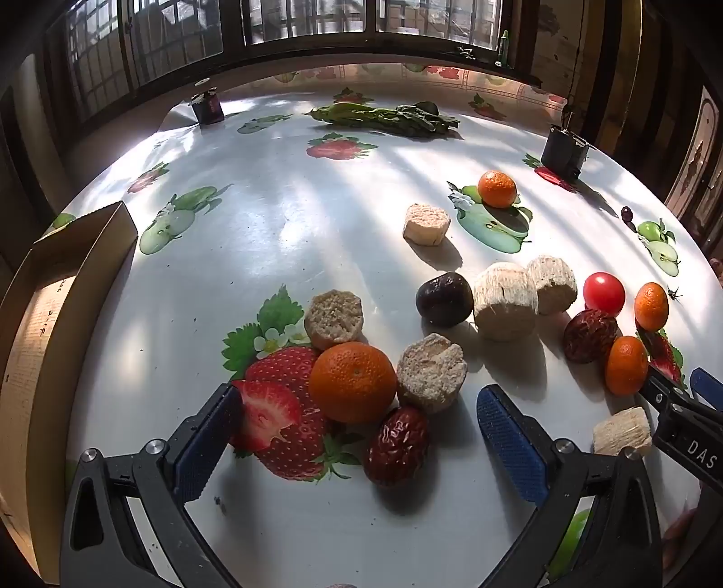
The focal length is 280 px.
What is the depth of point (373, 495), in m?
0.09
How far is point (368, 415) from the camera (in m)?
0.09
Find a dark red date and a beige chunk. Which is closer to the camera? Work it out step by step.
Dark red date: pixel (397, 450), depth ≈ 8.2 cm
Beige chunk: pixel (425, 223), depth ≈ 15.4 cm
Depths: 8.2 < 15.4
Answer: dark red date
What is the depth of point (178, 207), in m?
0.21
